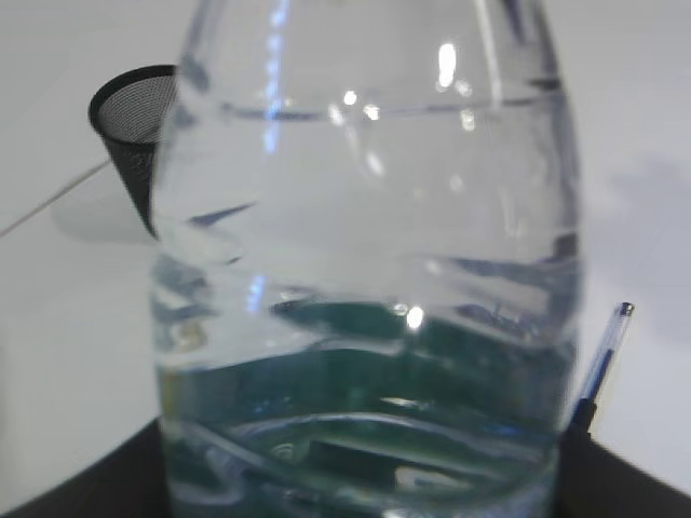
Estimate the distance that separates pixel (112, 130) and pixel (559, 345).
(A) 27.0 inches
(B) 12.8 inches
B

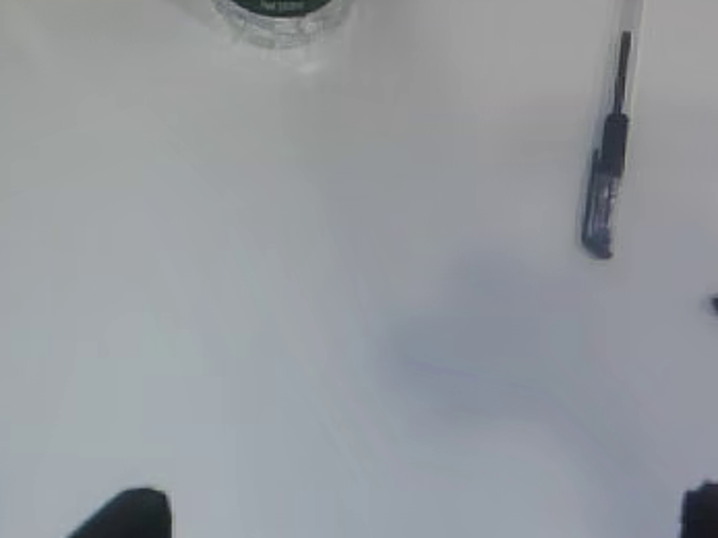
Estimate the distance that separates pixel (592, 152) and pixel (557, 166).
0.7 inches

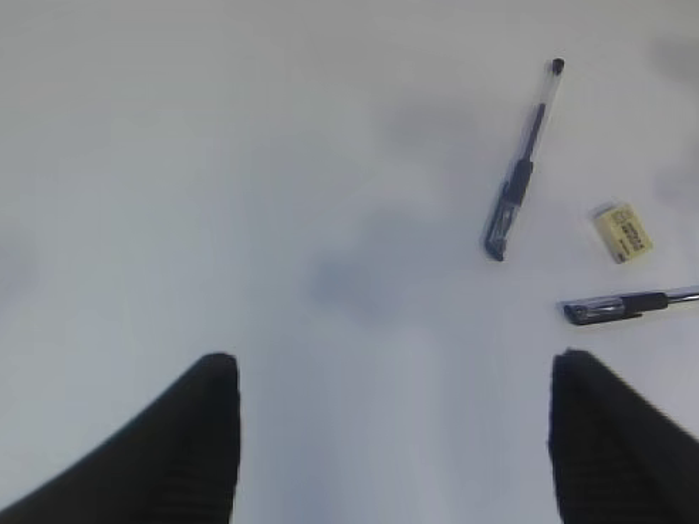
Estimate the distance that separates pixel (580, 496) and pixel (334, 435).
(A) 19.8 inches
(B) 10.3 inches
B

